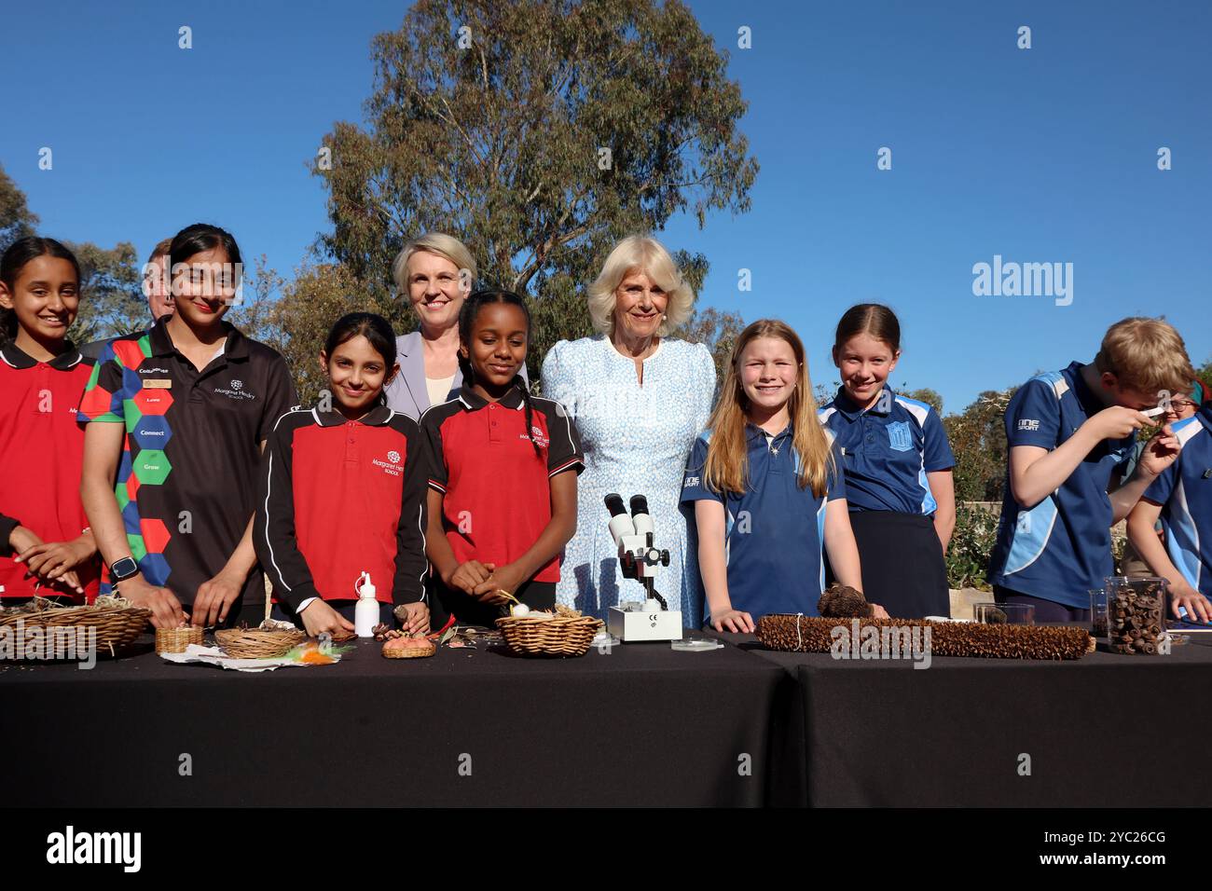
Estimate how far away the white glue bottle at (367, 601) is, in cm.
319.1
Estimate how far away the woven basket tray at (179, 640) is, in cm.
279.9
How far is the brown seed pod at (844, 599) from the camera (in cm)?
298.6
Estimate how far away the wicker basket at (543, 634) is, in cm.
270.7
